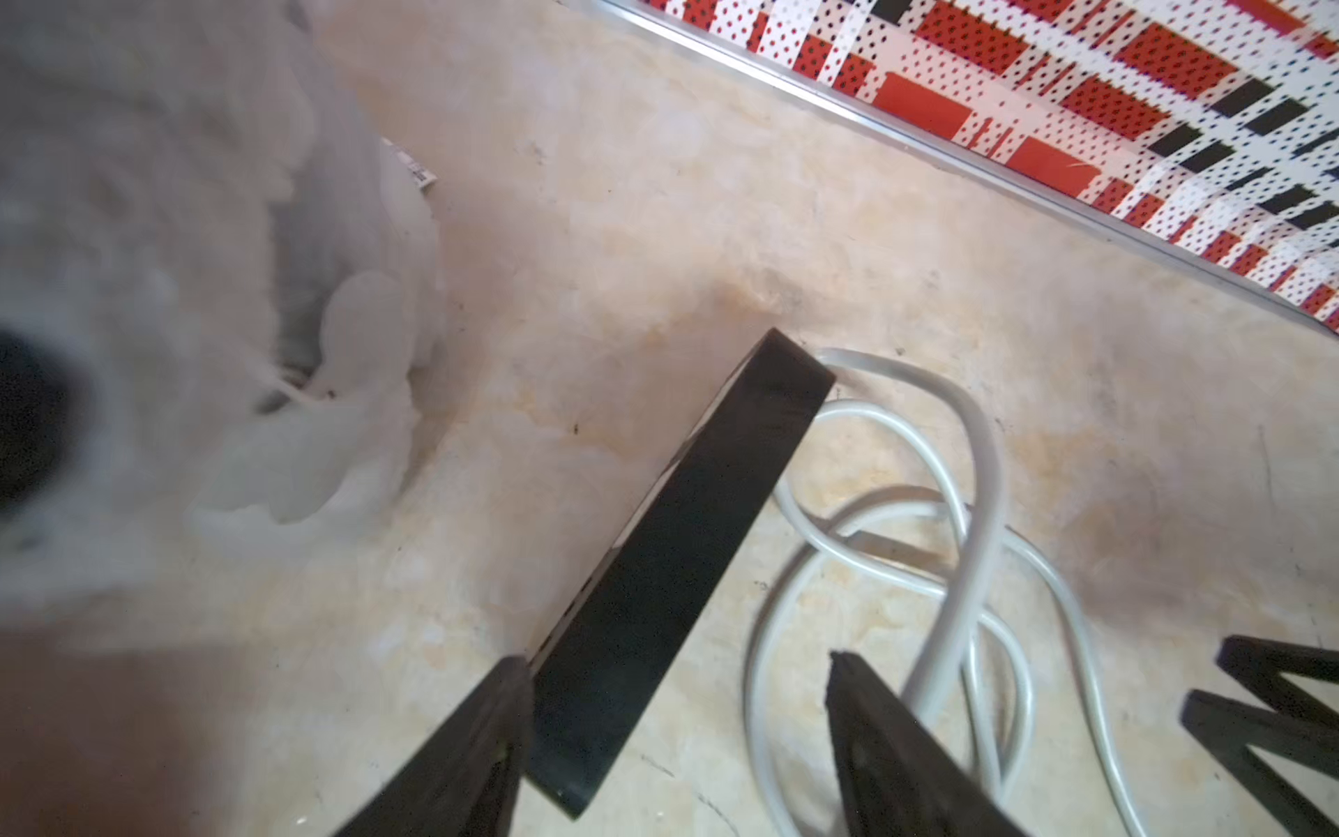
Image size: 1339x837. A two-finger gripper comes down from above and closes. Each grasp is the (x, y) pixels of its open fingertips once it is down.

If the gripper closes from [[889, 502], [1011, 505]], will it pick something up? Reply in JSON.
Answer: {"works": false, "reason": "slips"}

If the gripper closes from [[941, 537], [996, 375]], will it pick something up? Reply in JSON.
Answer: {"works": false, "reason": "slips"}

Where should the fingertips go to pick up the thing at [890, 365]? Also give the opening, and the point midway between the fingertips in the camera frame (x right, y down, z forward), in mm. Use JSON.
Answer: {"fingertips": [[896, 387], [999, 435]], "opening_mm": 55, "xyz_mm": [121, -1, 208]}

